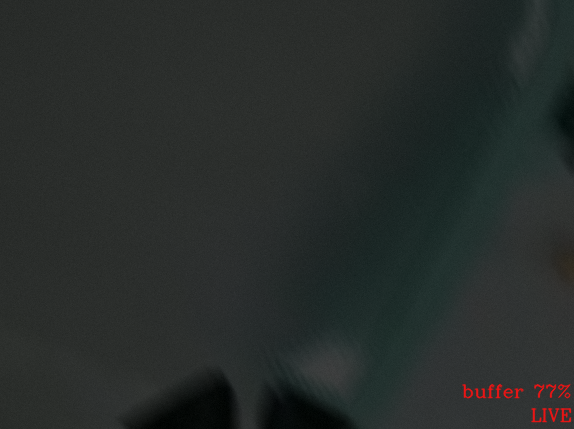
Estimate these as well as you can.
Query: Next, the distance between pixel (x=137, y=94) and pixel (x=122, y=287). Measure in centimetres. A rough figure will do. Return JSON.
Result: {"value_cm": 5}
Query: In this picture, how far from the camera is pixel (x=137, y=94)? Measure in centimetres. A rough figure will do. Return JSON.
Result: {"value_cm": 21}
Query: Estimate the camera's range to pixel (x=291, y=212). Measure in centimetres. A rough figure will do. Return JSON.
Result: {"value_cm": 22}
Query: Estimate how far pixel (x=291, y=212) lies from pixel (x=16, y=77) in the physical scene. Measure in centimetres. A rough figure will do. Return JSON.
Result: {"value_cm": 7}
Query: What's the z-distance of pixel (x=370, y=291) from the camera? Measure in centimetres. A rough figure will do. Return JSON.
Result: {"value_cm": 23}
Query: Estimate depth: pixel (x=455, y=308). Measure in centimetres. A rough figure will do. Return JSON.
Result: {"value_cm": 23}
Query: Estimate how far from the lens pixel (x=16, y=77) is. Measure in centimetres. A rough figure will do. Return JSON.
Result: {"value_cm": 21}
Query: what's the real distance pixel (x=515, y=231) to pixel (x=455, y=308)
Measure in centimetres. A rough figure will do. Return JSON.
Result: {"value_cm": 2}
